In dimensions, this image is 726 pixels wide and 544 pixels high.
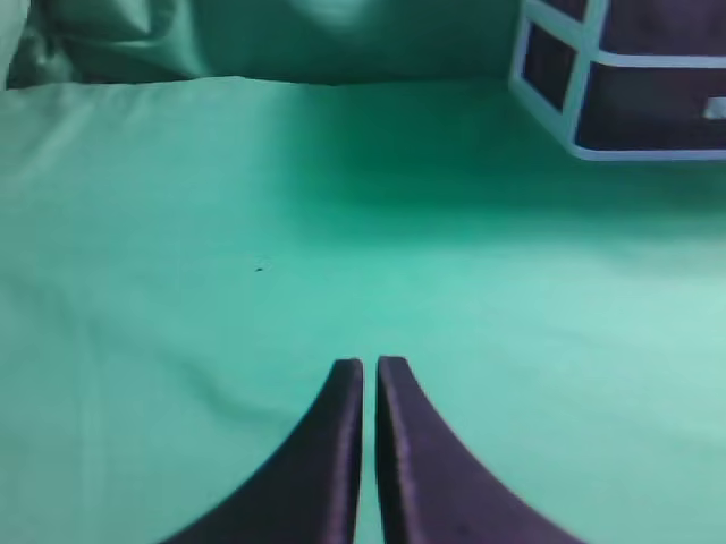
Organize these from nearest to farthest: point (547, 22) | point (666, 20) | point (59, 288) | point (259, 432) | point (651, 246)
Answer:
1. point (259, 432)
2. point (59, 288)
3. point (651, 246)
4. point (666, 20)
5. point (547, 22)

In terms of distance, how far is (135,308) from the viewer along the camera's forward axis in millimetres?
352

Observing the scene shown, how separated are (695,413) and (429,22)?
549 mm

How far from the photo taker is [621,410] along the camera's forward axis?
0.297 metres

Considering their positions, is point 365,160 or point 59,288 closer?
point 59,288

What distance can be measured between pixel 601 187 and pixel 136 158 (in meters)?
0.429

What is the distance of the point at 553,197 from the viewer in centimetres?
49.0

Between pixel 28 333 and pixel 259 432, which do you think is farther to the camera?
pixel 28 333

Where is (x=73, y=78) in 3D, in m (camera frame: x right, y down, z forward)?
(-0.354, -0.214, 0.688)

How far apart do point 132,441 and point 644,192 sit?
1.484 ft

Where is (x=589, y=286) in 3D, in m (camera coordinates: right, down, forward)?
(0.155, 0.022, 0.385)

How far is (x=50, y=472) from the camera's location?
257 millimetres

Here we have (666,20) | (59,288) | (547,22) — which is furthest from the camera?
(547,22)

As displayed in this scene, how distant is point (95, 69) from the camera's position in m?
0.680

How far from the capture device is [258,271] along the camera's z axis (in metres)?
0.387

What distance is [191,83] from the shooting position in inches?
26.96

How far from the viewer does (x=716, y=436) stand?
28.3 centimetres

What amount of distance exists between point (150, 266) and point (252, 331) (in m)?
0.101

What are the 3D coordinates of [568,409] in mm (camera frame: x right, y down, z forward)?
(109, 83, 296)

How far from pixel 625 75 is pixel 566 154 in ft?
0.289

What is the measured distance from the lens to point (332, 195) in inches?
18.91

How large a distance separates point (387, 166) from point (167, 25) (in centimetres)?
32.9

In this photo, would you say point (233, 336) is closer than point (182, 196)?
Yes
